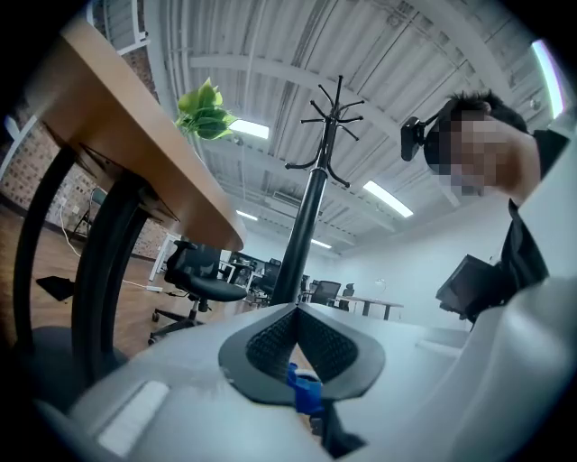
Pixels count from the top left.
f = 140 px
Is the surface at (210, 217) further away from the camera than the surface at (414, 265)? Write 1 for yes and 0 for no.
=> 0
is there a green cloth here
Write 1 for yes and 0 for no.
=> 0
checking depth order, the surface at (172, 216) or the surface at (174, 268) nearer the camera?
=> The surface at (172, 216), by the look of it.
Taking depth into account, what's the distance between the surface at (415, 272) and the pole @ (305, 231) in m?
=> Estimated: 3.44m.
